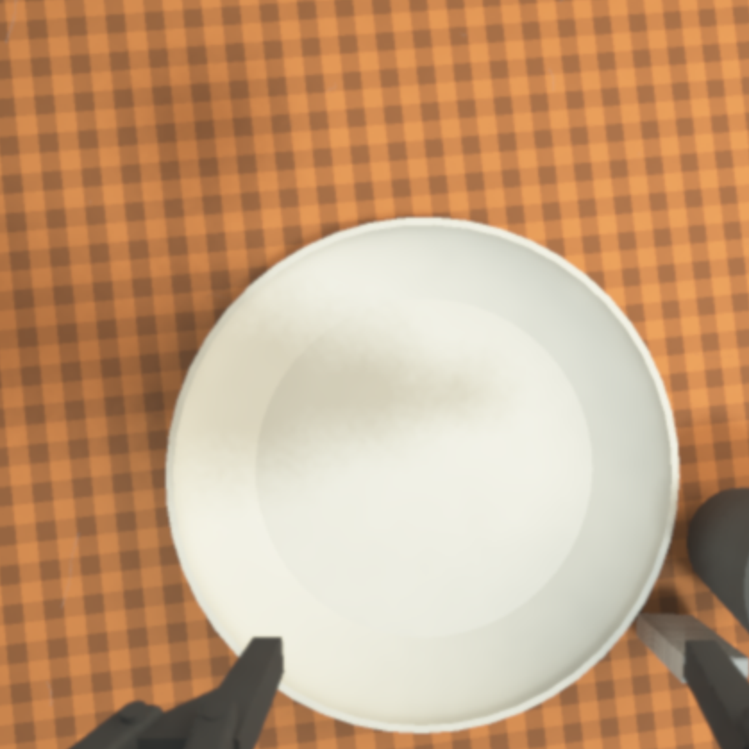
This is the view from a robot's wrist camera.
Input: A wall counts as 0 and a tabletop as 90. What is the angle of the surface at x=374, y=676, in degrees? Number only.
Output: 60
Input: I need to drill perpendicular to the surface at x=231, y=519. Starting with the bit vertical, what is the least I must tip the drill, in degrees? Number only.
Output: 26
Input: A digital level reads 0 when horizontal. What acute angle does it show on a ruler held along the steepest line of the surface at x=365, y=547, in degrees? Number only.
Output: 0
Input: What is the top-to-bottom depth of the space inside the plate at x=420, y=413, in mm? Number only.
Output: 22
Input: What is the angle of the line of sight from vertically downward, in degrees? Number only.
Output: 2
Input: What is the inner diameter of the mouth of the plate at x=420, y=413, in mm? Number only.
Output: 221
